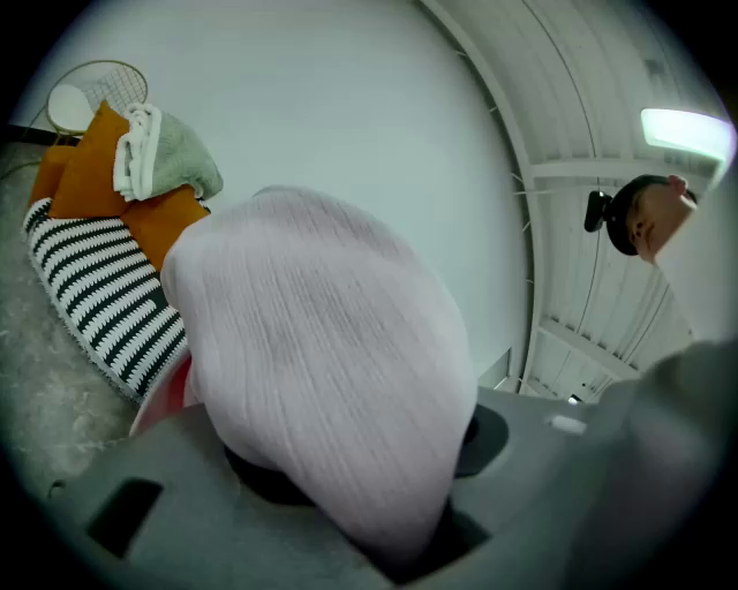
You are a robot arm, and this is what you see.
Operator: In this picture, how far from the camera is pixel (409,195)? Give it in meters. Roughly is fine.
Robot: 0.96 meters
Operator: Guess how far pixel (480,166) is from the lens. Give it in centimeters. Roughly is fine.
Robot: 102 centimeters
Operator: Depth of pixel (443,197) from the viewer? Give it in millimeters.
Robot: 1021 millimeters
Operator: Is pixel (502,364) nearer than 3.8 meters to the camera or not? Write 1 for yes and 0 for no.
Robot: 1
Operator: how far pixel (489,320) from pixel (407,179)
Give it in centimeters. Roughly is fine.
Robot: 161 centimeters
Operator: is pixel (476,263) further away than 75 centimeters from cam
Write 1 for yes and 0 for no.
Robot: 1
